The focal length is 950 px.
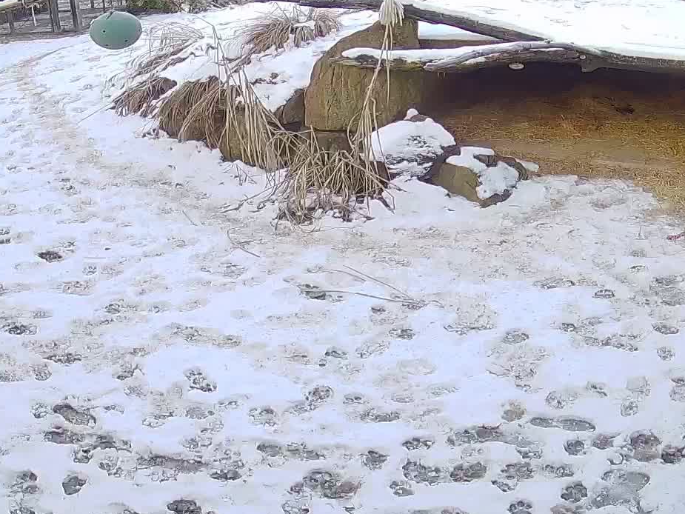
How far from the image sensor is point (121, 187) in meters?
5.72

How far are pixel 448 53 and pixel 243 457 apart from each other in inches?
106

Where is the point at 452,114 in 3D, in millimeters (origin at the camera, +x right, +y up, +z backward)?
(671, 882, -5963)

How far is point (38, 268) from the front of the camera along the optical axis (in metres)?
4.89

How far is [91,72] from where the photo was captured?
8.20 meters

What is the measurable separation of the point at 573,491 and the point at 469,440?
16.8 inches

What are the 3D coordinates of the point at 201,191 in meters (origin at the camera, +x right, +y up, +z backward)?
(-0.85, 0.39, -5.62)

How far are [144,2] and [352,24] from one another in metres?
6.17

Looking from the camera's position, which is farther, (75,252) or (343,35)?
(343,35)

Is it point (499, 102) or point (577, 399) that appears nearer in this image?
point (577, 399)

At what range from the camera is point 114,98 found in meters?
7.01

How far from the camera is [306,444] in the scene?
3685 millimetres

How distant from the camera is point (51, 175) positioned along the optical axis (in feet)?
19.5

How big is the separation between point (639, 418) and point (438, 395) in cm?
78

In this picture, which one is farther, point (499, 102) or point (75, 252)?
point (499, 102)

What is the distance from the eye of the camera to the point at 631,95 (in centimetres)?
606

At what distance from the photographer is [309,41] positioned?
6.41m

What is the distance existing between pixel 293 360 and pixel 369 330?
400mm

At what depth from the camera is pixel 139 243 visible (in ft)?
16.7

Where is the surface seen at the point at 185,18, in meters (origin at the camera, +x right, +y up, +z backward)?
(-1.41, 2.14, -8.45)

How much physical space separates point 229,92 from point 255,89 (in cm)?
16

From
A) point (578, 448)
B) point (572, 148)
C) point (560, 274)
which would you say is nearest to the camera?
point (578, 448)

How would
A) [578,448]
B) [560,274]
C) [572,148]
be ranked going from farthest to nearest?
[572,148] > [560,274] > [578,448]
